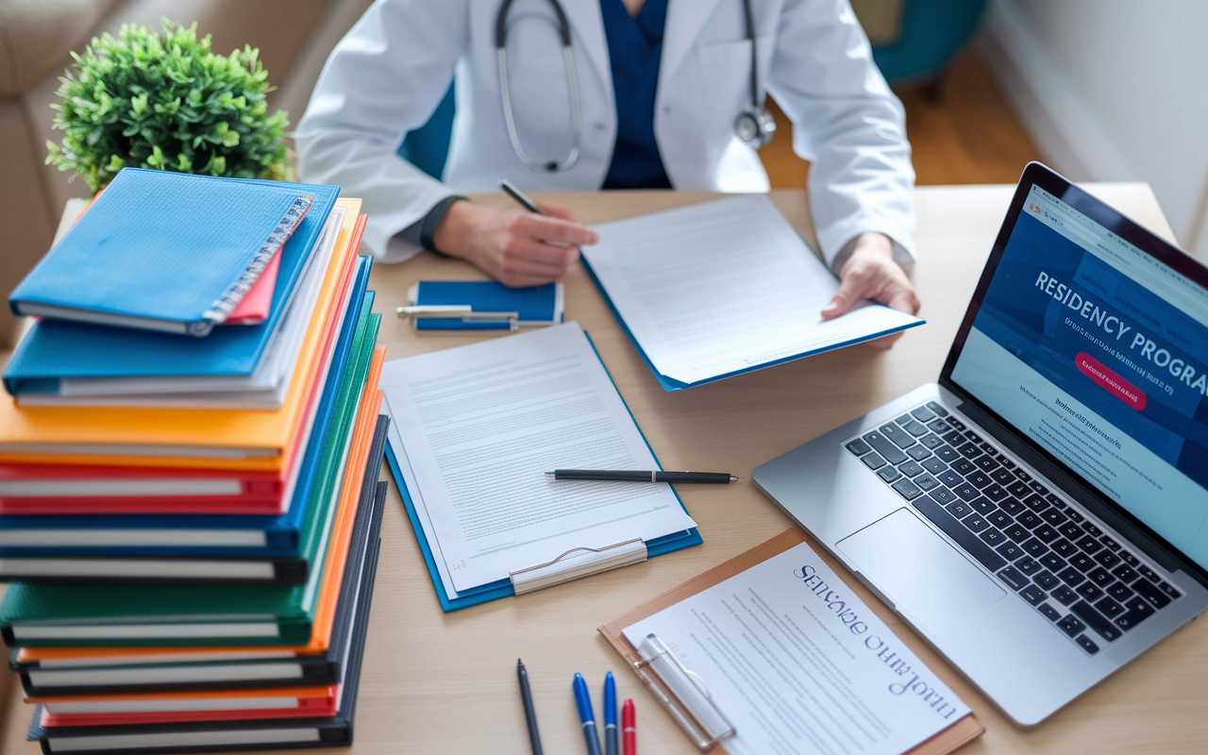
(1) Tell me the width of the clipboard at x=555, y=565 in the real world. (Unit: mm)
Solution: 201
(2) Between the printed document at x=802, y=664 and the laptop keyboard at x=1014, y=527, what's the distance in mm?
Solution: 207
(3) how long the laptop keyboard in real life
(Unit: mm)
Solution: 246
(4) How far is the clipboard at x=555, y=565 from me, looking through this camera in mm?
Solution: 906
